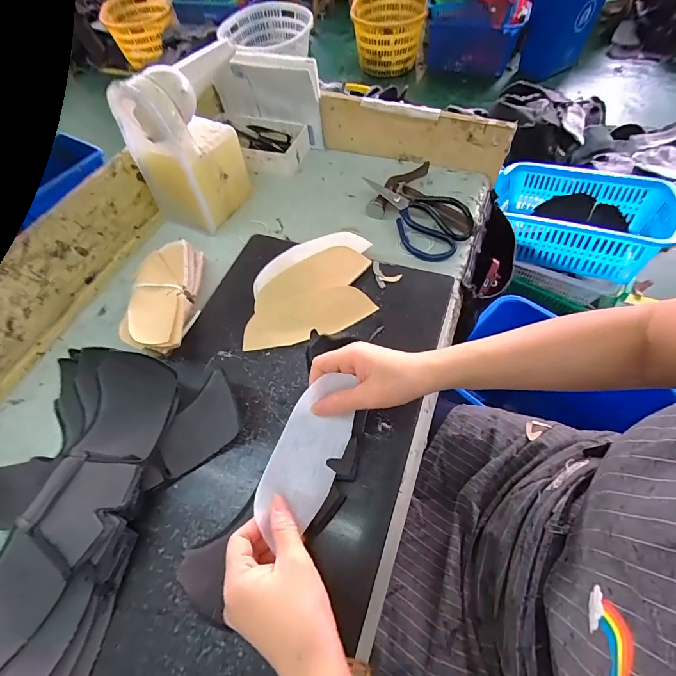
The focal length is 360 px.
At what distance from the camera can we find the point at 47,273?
0.49 metres

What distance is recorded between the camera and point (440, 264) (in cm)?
52.0

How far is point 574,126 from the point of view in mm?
1589

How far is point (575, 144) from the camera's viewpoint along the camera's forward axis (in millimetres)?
1628

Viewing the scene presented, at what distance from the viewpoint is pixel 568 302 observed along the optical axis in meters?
1.22

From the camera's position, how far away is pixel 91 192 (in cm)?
51.4

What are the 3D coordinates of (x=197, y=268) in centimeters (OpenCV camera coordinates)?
(-20.3, -10.0, 52.1)

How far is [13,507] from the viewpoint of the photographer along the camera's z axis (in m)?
0.37

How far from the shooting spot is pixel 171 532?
33.6 centimetres

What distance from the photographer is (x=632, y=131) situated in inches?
65.00

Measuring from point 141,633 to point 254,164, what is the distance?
26.00 inches

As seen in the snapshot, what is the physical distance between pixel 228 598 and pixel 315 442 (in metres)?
0.13

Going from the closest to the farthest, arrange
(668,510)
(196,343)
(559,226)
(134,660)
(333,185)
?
(668,510) → (134,660) → (196,343) → (333,185) → (559,226)

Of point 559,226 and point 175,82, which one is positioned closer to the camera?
point 175,82

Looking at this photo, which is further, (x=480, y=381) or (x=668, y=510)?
(x=480, y=381)

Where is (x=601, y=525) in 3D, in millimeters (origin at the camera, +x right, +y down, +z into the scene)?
(161, 115, 221)

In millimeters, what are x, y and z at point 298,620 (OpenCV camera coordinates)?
(-25, 180, 230)

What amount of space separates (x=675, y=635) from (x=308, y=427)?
256 millimetres

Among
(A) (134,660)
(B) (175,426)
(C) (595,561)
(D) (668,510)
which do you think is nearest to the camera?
(D) (668,510)

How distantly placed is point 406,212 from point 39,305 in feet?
1.75

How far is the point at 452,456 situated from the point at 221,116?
745 mm

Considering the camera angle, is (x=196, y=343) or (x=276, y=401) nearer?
(x=276, y=401)

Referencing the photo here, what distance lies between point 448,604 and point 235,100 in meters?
0.83
